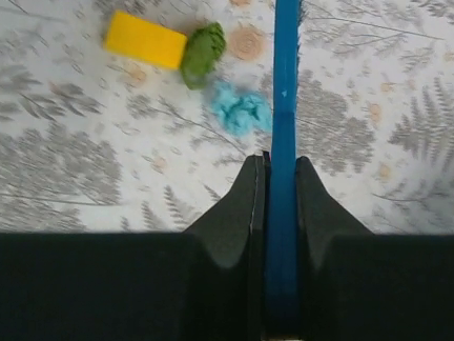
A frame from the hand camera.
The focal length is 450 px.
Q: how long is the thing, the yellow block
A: 5 cm
